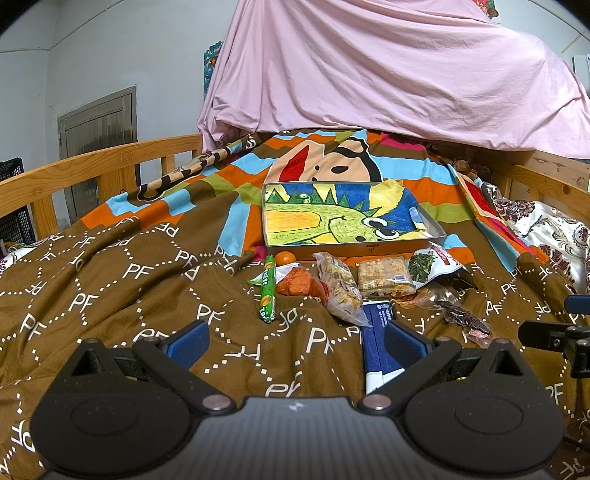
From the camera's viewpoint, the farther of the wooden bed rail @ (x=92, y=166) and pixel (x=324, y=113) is pixel (x=324, y=113).
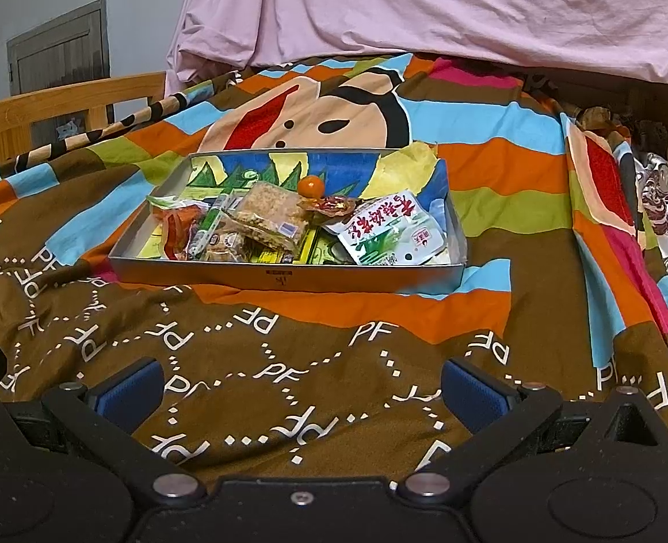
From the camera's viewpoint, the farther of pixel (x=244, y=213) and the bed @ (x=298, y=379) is pixel (x=244, y=213).
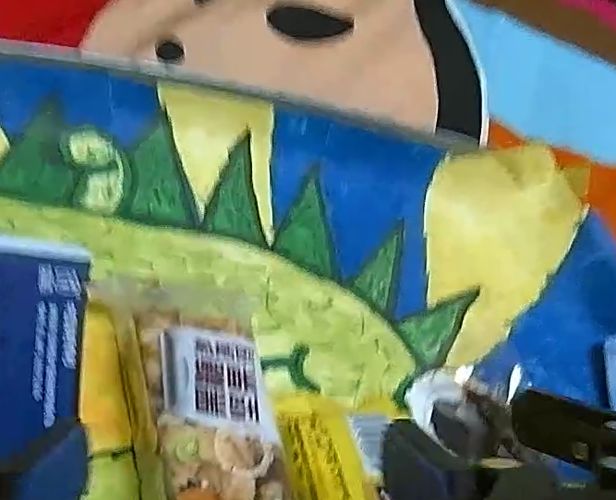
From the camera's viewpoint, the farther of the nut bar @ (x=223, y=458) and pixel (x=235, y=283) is pixel (x=235, y=283).
